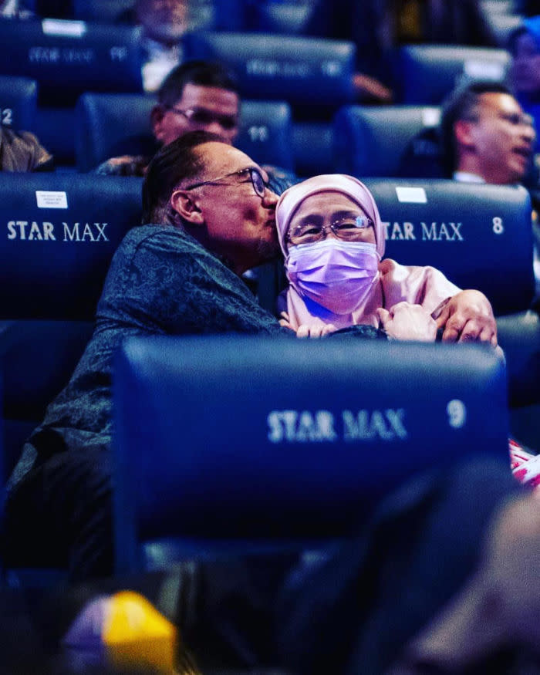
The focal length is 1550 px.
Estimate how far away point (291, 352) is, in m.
1.838
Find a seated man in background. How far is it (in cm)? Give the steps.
Position in the image: (143, 302)
Opposite edges: (26, 564), (242, 153)
Span in pixels = √((242 − 26)² + (564 − 153)²) = 464 px
Physical span ≈ 69.0 cm
Depth = focal length × physical span / span in pixels = 1550 × 69.0 / 464 = 230.5 cm
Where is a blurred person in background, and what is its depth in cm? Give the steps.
Position in the image: (194, 113)
Opposite edges: (96, 170), (239, 105)
Span in pixels = √((239 − 96)² + (170 − 105)²) = 157 px
Physical span ≈ 33.3 cm
Depth = focal length × physical span / span in pixels = 1550 × 33.3 / 157 = 328.8 cm
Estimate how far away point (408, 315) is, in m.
2.358
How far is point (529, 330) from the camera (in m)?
2.876
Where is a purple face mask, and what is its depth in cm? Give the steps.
Position in the image: (333, 272)
Opposite edges: (285, 268), (376, 275)
Span in pixels = √((376 − 285)² + (275 − 268)²) = 91 px
Physical span ≈ 14.3 cm
Depth = focal length × physical span / span in pixels = 1550 × 14.3 / 91 = 243.6 cm
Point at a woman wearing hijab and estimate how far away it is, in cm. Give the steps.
Position in the image: (361, 272)
Opposite edges: (276, 215), (495, 345)
Span in pixels = √((495 − 276)² + (345 − 215)²) = 255 px
Physical span ≈ 40.6 cm
Depth = focal length × physical span / span in pixels = 1550 × 40.6 / 255 = 246.8 cm
